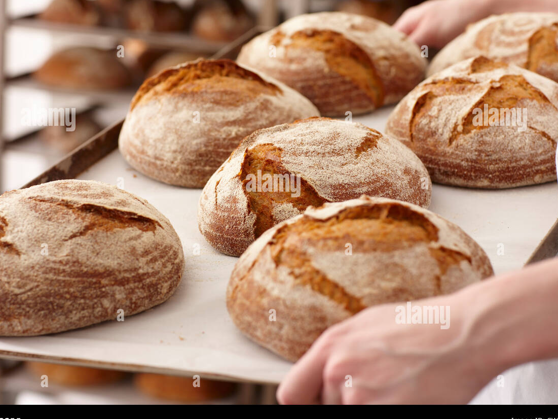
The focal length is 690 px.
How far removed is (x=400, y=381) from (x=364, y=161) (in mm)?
658

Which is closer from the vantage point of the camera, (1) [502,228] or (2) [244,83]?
(1) [502,228]

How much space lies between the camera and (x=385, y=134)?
1602 mm

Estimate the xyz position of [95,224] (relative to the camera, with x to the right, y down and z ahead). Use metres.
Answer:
(-0.30, 0.02, 1.13)

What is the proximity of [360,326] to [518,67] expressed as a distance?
4.02 ft

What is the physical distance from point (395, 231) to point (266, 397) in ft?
5.32

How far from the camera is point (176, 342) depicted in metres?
1.07

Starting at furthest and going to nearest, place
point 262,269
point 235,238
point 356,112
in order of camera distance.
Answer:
point 356,112 > point 235,238 > point 262,269

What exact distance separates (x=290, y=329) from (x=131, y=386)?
1.60 m

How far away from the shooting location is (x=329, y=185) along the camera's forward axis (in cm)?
130

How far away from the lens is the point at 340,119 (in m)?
1.96

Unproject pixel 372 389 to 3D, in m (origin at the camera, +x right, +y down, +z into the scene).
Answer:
(0.10, 0.20, 0.77)

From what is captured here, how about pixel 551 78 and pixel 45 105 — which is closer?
pixel 551 78

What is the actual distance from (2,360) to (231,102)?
5.40 ft

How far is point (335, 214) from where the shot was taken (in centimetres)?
106

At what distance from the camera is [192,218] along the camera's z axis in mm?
1505

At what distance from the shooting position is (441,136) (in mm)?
1599

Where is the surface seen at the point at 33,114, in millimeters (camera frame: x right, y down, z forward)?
(-1751, -675, 4925)

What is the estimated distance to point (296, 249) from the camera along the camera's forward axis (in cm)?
102

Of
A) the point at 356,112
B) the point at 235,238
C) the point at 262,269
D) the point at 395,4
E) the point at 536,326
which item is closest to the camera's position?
the point at 536,326

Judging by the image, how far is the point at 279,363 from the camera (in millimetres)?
1019

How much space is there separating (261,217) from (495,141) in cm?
61

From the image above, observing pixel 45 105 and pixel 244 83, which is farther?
pixel 45 105
